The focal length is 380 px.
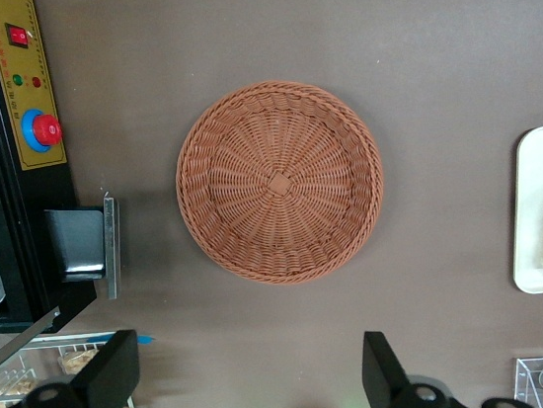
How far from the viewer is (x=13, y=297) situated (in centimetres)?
51.4

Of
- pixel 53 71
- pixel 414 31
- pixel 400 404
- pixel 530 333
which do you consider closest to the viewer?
pixel 400 404

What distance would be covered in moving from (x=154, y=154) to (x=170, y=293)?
0.790 ft

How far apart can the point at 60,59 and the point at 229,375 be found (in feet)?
1.940

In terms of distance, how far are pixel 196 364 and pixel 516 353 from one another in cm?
56.4

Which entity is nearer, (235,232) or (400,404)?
(400,404)

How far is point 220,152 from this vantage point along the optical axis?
1.890ft

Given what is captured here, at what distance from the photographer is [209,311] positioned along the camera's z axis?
26.24 inches

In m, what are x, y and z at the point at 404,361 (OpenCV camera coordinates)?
(0.234, 0.277, 0.659)

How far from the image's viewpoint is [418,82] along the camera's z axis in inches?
21.33

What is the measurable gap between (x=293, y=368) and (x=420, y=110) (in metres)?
0.486

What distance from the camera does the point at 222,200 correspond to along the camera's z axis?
59.7cm

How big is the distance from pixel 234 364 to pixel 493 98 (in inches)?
23.81

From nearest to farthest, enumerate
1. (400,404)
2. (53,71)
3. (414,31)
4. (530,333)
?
(400,404), (414,31), (53,71), (530,333)

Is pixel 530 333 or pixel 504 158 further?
pixel 530 333

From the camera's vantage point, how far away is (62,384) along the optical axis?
0.109 m

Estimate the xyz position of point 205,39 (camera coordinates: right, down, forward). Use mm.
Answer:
(-93, -234, 553)

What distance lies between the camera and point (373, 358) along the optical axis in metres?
0.126

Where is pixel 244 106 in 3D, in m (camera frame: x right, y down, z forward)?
(-0.037, -0.135, 0.535)

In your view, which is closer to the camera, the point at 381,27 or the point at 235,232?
the point at 381,27

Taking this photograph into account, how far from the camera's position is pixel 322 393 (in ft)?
2.265

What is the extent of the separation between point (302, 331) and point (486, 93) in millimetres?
472

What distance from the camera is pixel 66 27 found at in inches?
22.21
